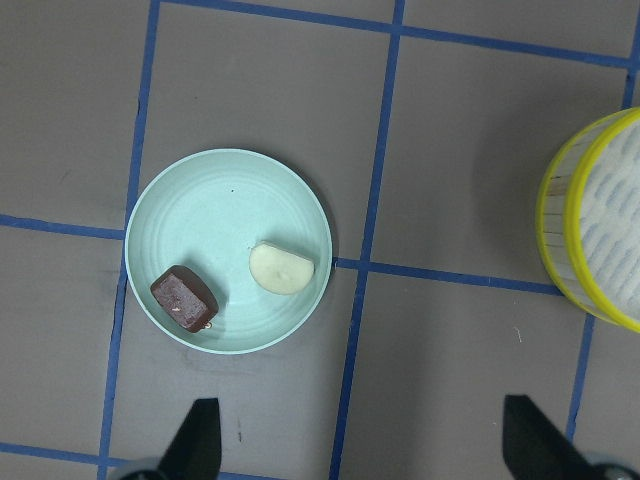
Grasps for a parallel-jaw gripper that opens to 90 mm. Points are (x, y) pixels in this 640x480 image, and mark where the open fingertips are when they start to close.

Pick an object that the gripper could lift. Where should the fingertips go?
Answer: [[270, 297], [291, 238]]

